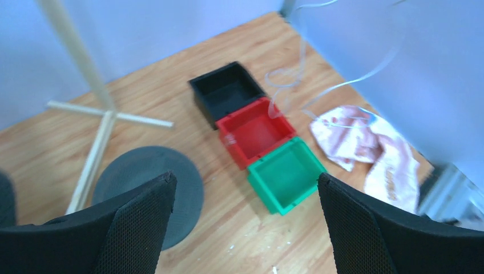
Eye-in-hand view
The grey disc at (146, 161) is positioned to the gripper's left.
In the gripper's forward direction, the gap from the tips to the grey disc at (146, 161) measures 7.6 in.
